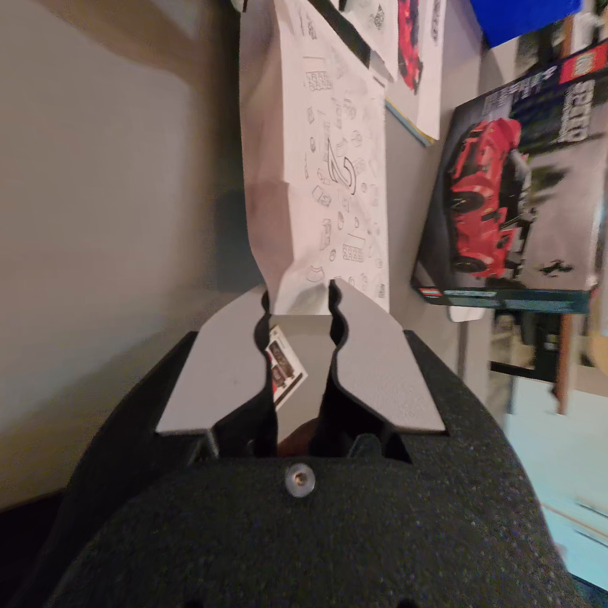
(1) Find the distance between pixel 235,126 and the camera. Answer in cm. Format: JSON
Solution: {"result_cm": 15.1}
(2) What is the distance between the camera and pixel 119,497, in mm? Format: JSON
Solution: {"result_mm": 51}
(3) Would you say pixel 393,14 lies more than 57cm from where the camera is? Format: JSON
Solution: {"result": false}
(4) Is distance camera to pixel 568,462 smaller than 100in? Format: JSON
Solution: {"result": false}
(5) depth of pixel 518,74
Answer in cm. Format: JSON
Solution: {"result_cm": 201.5}
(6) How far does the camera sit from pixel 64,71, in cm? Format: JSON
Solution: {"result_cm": 10.3}
